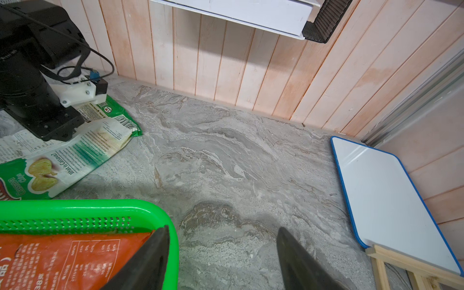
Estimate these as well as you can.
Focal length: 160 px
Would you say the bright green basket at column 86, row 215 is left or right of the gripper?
left
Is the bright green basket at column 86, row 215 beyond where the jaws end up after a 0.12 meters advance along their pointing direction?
no
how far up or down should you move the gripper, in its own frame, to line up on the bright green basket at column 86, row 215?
down 0.085 meters
